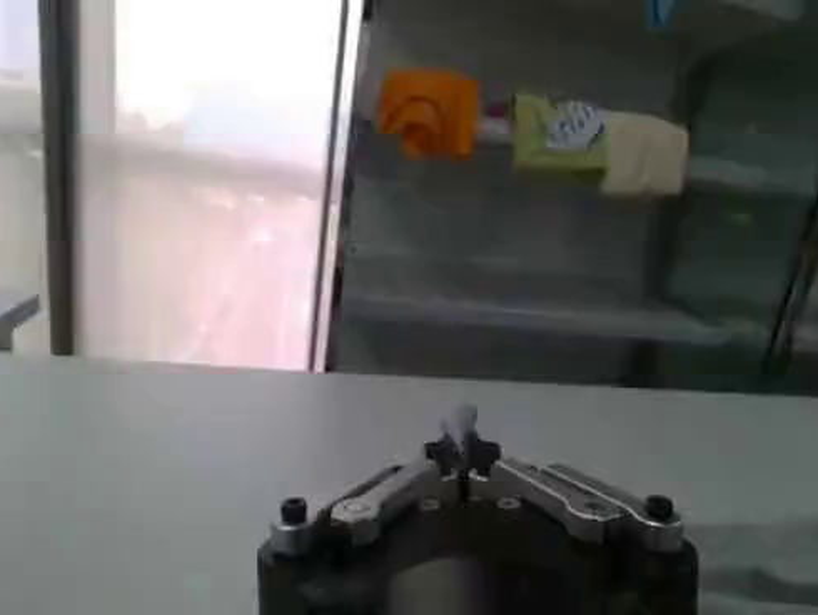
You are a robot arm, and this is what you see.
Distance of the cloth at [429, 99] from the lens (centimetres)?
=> 96.1 cm
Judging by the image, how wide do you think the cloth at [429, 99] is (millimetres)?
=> 182 mm
